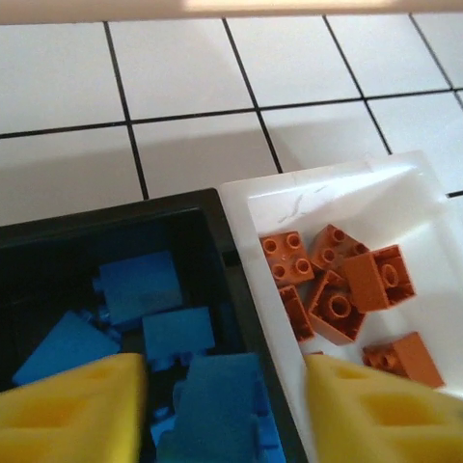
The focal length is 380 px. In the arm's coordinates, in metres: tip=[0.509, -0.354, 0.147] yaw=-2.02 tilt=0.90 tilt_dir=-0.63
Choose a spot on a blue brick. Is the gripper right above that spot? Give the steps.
Blue brick: pixel (141, 286)
Spot straight below the gripper: (170, 388)
Gap right in the picture ≈ -0.019 m
Gap up in the picture ≈ 0.048 m
Picture right, in the arm's axes = (cos(yaw), sin(yaw)) = (cos(-2.02), sin(-2.02)) = (-0.434, -0.901)
Picture up, in the arm's axes = (-sin(yaw), cos(yaw)) = (0.901, -0.434)
Move = gap right × picture right + gap up × picture up = -0.019 × (-0.434, -0.901) + 0.048 × (0.901, -0.434) = (0.051, -0.004) m
Goal = tip + move = (0.509, -0.354) + (0.051, -0.004) = (0.560, -0.358) m
Length of the move = √(0.051² + (-0.004)²) = 0.051 m
Lined up (within 0.02 m)? 0.051 ≥ 0.02, so no
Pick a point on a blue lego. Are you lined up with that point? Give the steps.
Blue lego: pixel (179, 333)
Spot straight below the gripper: (170, 388)
Gap right in the picture ≈ 0.001 m
Gap up in the picture ≈ 0.023 m
Picture right, in the arm's axes = (cos(yaw), sin(yaw)) = (cos(-2.02), sin(-2.02)) = (-0.434, -0.901)
Picture up, in the arm's axes = (-sin(yaw), cos(yaw)) = (0.901, -0.434)
Move = gap right × picture right + gap up × picture up = 0.001 × (-0.434, -0.901) + 0.023 × (0.901, -0.434) = (0.020, -0.011) m
Goal = tip + move = (0.509, -0.354) + (0.020, -0.011) = (0.529, -0.365) m
Length of the move = √(0.020² + (-0.011)²) = 0.023 m
Lined up (within 0.02 m)? 0.023 ≥ 0.02, so no
